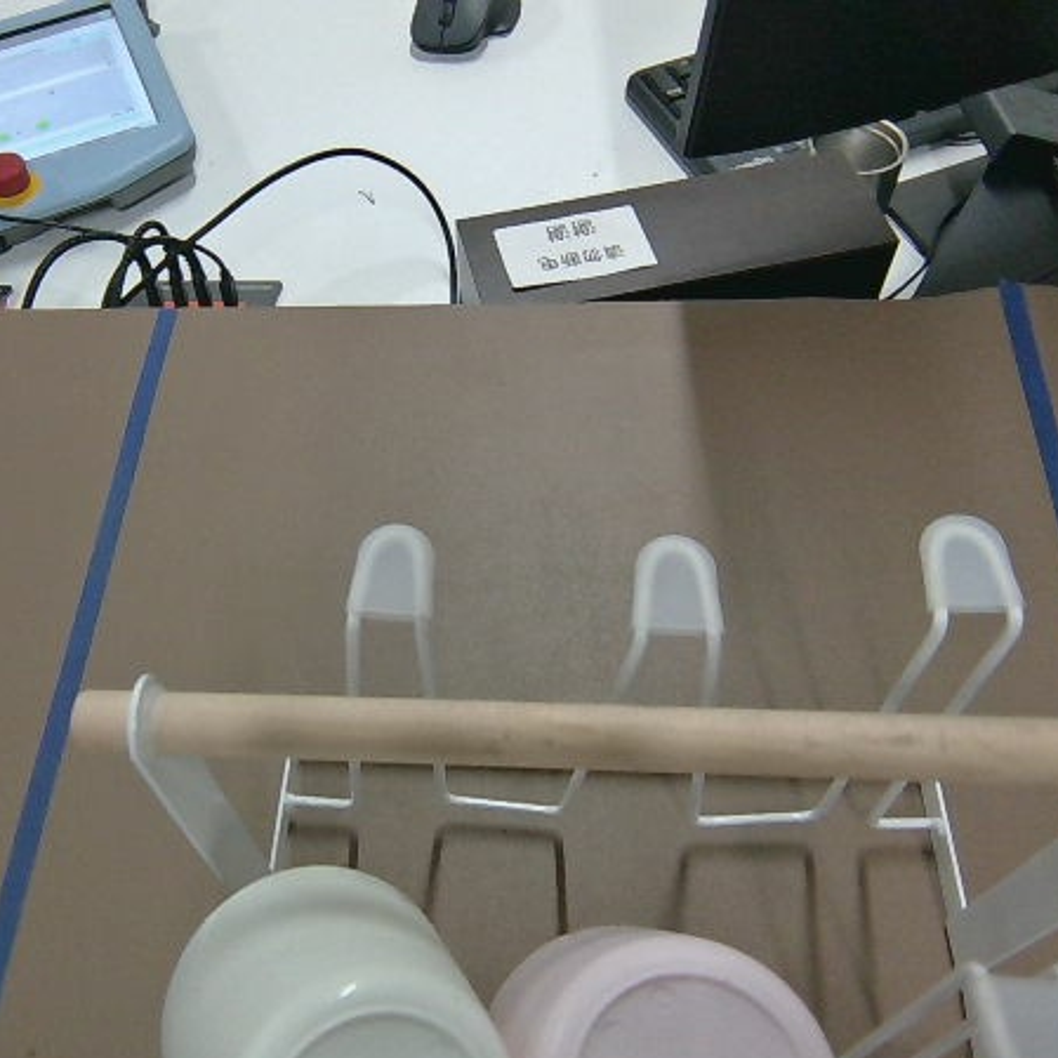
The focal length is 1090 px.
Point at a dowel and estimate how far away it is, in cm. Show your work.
Pixel: (321, 729)
Opposite edges: (654, 770), (656, 707)
Apparent size = √((656 - 654)² + (770 - 707)²) = 63 px
True size ≈ 1.3 cm
Depth = focal length × true size / apparent size = 1090 × 1.3 / 63 = 22.5 cm
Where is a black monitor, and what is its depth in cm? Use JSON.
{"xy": [781, 71], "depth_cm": 49.3}
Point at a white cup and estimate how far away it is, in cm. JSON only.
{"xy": [321, 1012], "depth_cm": 20.5}
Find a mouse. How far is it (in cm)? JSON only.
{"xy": [441, 36], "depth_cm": 79.9}
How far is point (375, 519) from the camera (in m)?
0.47
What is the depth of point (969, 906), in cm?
34.5
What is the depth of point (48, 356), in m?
0.53
